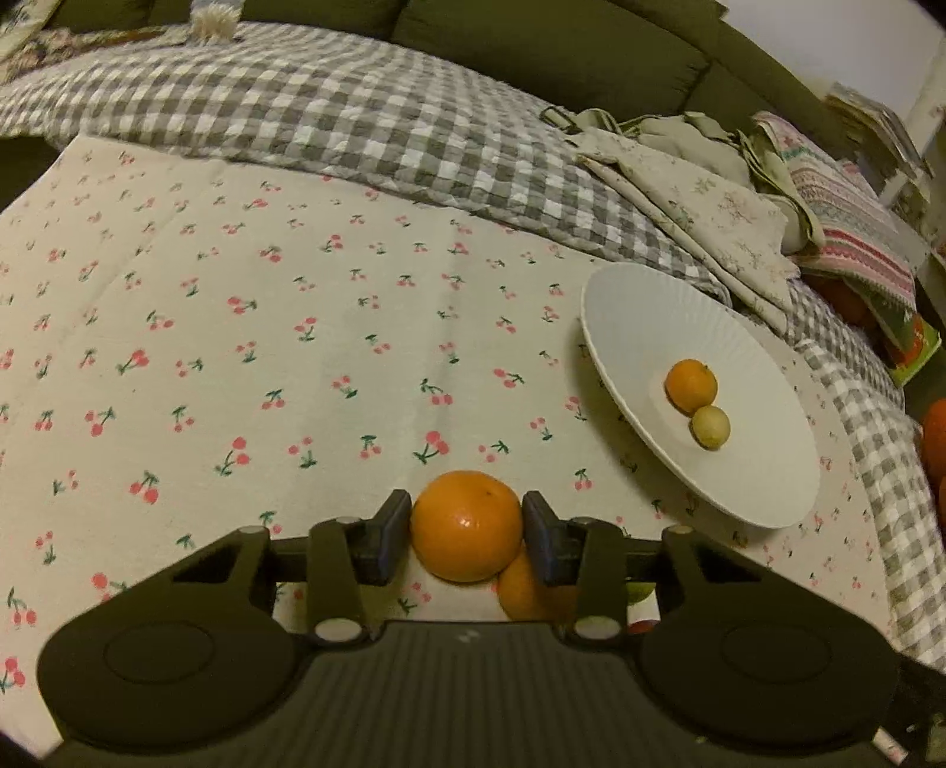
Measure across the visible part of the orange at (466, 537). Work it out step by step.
Real size ≈ 3.9 cm
Edges: (466, 470), (466, 582)
Apparent size = 582 − 470 = 112 px
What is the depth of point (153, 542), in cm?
12.6
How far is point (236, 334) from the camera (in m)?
0.197
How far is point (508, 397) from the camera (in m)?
0.230
